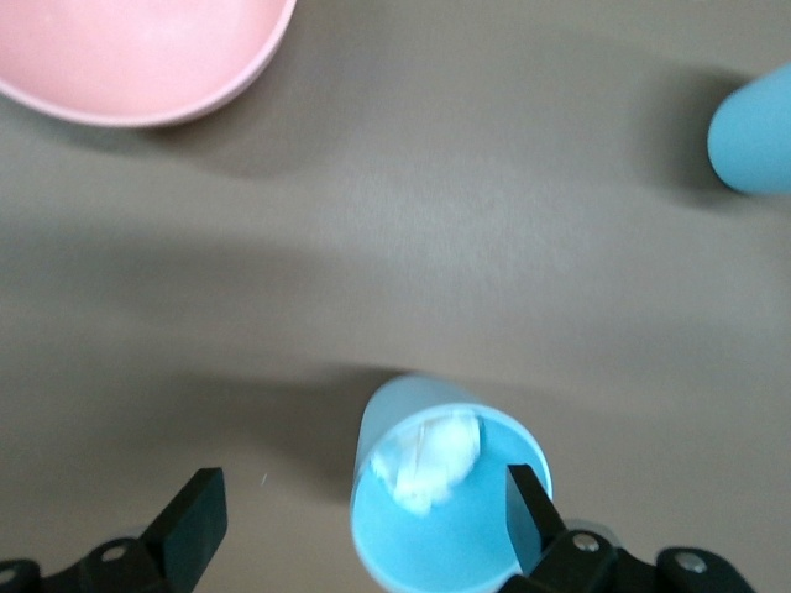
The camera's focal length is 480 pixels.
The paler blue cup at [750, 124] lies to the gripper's right.
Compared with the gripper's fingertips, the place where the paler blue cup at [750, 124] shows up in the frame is higher.
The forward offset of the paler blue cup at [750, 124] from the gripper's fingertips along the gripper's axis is 7 centimeters.
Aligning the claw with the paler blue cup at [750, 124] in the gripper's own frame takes 18 centimeters right and 13 centimeters up.
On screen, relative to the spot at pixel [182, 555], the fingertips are higher.
